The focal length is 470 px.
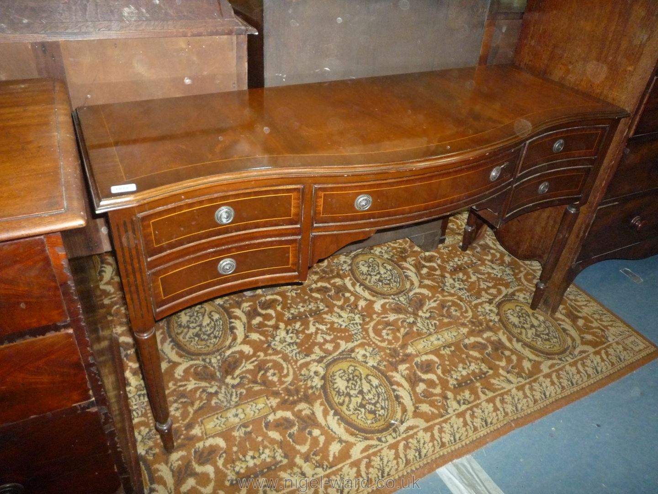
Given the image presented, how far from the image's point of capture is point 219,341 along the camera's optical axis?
2.09 metres

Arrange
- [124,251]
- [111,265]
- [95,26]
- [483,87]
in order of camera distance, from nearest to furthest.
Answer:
[124,251] → [95,26] → [483,87] → [111,265]

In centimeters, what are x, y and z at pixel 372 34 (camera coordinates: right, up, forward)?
(17, 84, 188)

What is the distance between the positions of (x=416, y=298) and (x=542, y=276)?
0.61 metres

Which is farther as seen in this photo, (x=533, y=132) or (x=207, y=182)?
(x=533, y=132)

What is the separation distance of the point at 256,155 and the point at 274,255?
0.32 m

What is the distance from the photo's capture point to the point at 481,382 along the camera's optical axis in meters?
2.02

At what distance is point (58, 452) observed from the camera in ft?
3.82

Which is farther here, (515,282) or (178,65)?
(515,282)

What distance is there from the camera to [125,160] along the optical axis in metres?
1.21

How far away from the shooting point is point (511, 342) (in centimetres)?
223

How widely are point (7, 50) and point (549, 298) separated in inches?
96.5

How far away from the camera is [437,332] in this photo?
7.34 ft

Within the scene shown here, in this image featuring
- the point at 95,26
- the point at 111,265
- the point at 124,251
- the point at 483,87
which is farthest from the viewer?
the point at 111,265

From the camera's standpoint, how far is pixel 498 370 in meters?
2.09

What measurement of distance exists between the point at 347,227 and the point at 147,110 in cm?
72

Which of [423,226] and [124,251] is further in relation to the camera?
[423,226]

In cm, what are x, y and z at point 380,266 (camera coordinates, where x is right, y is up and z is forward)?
(28, -11, 260)

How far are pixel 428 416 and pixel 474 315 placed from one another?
674 mm

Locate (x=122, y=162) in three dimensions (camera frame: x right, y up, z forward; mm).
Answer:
(-522, 213, 1195)

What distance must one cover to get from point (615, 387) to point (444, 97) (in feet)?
4.85

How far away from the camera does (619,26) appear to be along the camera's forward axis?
1.83 metres

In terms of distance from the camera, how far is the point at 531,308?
2.43 meters
